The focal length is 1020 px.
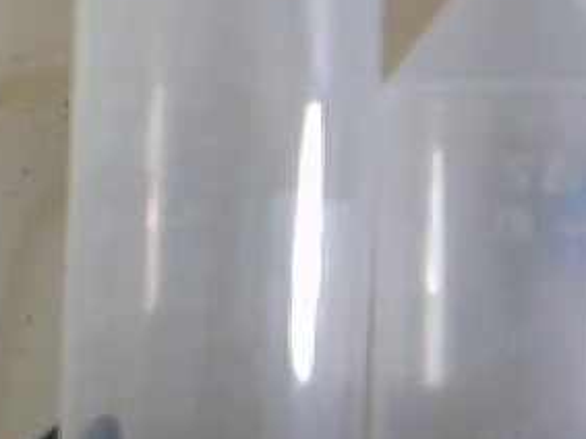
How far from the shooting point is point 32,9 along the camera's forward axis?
8.04 inches

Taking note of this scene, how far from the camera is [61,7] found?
0.670 feet

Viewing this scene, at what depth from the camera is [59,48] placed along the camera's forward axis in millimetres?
230

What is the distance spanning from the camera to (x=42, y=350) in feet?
0.824

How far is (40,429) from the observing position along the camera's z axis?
0.249 meters

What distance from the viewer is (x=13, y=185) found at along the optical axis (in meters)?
0.254

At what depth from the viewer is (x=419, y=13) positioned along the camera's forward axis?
0.179 m
